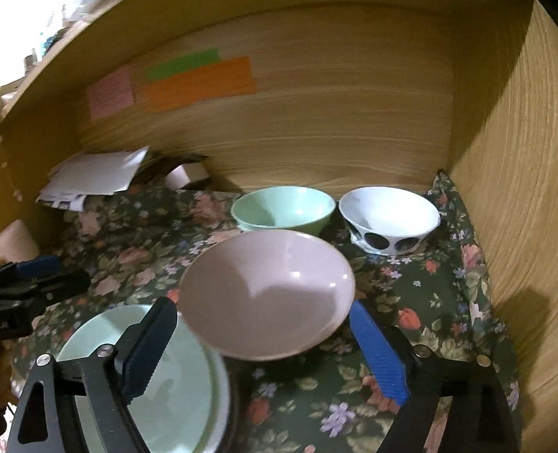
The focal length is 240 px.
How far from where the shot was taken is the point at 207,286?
9.22 inches

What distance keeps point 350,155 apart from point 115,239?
447mm

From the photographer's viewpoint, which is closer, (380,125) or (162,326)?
(162,326)

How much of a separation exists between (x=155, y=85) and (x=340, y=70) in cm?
31.5

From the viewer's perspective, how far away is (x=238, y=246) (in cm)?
26.9

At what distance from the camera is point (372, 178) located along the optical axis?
38.1 cm

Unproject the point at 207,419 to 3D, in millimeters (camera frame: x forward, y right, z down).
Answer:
(129, -49, 141)

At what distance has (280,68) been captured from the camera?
306mm

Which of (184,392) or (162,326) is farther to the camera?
(184,392)

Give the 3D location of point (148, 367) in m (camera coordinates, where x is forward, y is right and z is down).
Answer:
(0.069, -0.048, 0.052)

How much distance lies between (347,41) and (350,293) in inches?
13.01

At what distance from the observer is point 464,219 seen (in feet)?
0.827

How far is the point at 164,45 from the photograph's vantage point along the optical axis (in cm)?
29.3

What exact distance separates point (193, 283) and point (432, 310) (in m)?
0.257

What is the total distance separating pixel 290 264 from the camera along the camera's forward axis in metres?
0.265

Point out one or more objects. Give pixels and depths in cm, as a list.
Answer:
- pink bowl (269,292): 25.9 cm
- back wall (308,135): 36.4 cm
- plate (175,401): 15.0 cm
- mint bowl (283,210): 39.9 cm

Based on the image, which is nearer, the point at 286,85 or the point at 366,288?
the point at 366,288

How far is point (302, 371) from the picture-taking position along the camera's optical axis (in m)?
0.178
